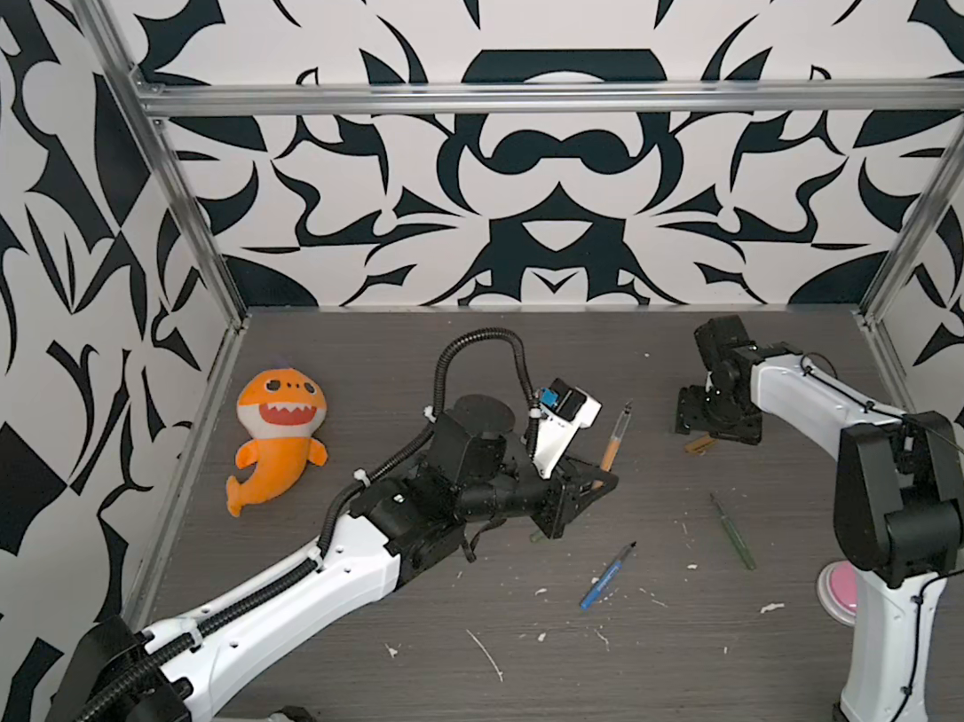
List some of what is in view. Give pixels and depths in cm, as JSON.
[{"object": "orange shark plush toy", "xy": [281, 410], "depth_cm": 98.8}, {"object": "blue pen", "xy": [607, 576], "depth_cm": 91.1}]
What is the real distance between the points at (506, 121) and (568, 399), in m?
0.565
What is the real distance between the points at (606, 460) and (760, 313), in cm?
71.3
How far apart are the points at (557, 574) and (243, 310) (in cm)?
79.5
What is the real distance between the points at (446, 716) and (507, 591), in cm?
16.9
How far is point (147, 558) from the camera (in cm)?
98.8
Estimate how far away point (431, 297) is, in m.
1.276
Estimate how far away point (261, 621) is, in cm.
46.4
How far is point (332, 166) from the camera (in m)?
1.068
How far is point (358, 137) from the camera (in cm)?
103.3
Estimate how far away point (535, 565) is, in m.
0.930
